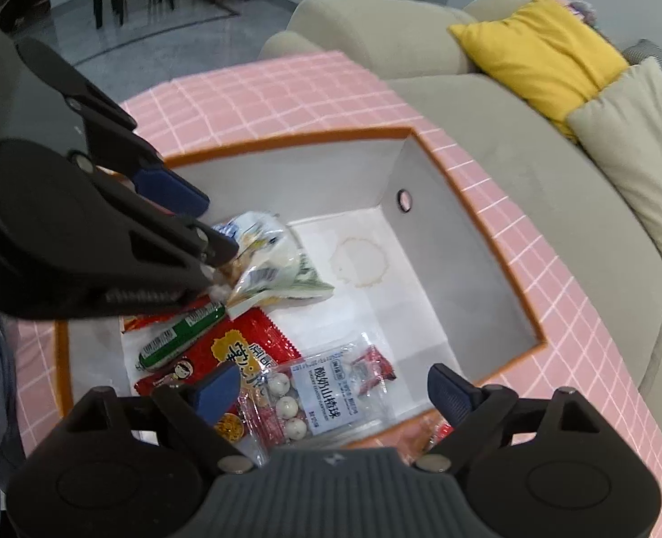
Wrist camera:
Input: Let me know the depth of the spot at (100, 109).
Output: 108 mm.
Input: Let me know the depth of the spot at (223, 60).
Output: 1247 mm.
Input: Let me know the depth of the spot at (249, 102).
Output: 434 mm.
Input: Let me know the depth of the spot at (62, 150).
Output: 71 mm.
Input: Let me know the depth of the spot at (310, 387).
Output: 217 mm.
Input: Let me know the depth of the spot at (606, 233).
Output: 448 mm.
